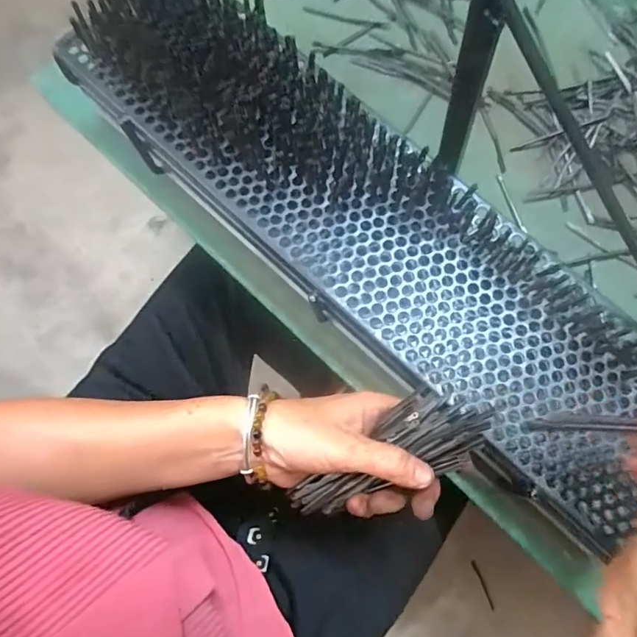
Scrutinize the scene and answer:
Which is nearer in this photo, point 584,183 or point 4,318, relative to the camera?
point 584,183

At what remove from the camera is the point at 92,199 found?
3.876 ft

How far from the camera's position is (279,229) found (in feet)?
1.211

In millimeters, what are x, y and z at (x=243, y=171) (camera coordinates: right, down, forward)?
(-56, -116, 386)

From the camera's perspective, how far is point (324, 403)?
29.9cm

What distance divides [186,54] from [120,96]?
0.075 meters

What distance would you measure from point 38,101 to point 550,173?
49.65 inches

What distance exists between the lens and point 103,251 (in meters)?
1.137

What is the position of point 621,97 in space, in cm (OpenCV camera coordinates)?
(31.3, -22.7, 45.7)

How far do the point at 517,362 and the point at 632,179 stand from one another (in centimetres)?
26.7

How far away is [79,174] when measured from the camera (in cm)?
119.2

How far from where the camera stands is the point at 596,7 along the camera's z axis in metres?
0.497

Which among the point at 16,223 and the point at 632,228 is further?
the point at 16,223

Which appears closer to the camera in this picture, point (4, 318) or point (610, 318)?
point (610, 318)

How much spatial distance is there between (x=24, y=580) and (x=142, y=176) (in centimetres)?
37.0

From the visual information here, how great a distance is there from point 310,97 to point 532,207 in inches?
9.41

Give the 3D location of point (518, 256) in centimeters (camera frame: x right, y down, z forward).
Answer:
(15.2, -4.6, 33.8)

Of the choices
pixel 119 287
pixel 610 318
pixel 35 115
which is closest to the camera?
pixel 610 318

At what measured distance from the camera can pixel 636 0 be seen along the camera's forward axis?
0.495 m

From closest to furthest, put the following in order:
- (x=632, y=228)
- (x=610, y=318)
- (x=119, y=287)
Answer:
(x=610, y=318) → (x=632, y=228) → (x=119, y=287)

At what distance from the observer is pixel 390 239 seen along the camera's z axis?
359mm

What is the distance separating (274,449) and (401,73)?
41.3 cm

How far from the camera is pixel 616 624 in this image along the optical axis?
207 mm
